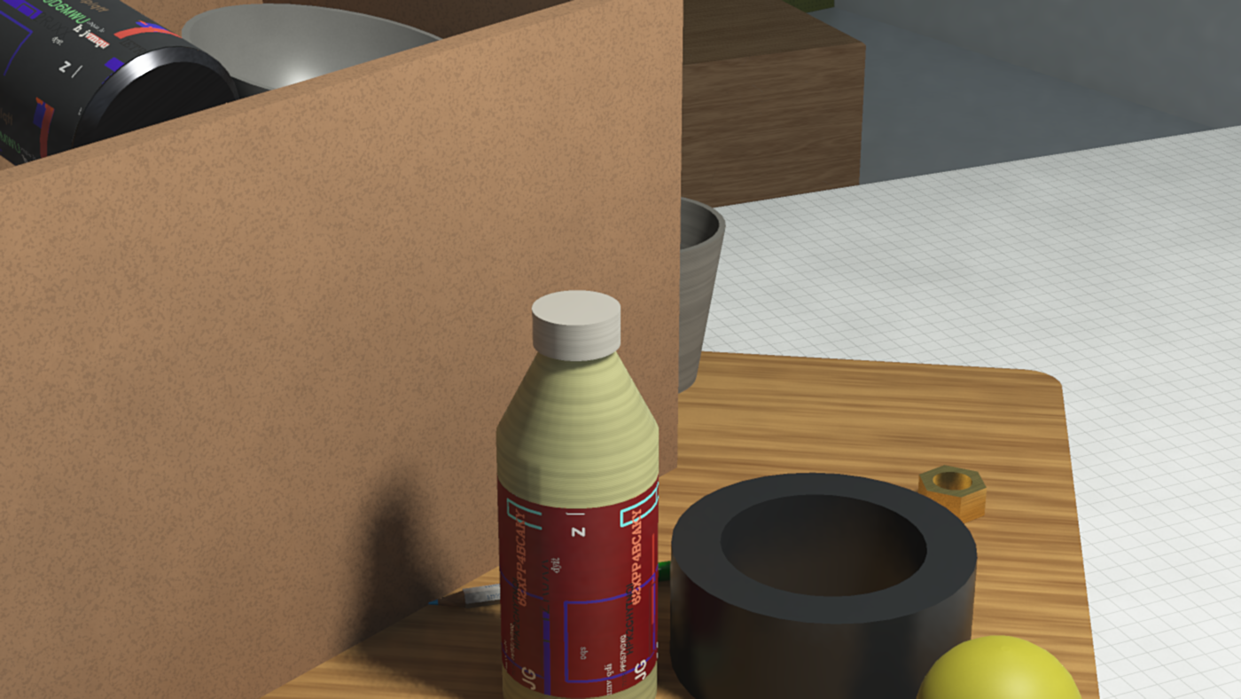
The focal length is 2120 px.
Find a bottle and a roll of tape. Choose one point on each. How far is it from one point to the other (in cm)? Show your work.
Bottle: at (578, 514), depth ≈ 71.7 cm
Roll of tape: at (816, 557), depth ≈ 82.7 cm
Offset in the image plane ≈ 9.4 cm
Depth offset = 82.7 - 71.7 = 11.0 cm
Distance = sqrt(offset in the image plane^2 + depth offset^2) = sqrt(9.4^2 + 11.0^2) = 14.5 cm
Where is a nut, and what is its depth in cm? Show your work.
Pixel: (956, 490)
Opposite edges: (918, 487), (985, 499)
Size in the image = sqrt((985 - 918)^2 + (499 - 487)^2) = 68 px
Actual size ≈ 2.8 cm
Distance = focal length * actual size / size in the image = 2120 * 2.8 / 68 = 87.3 cm
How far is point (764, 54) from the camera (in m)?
3.032
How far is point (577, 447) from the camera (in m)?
0.710
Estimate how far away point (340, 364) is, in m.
0.760
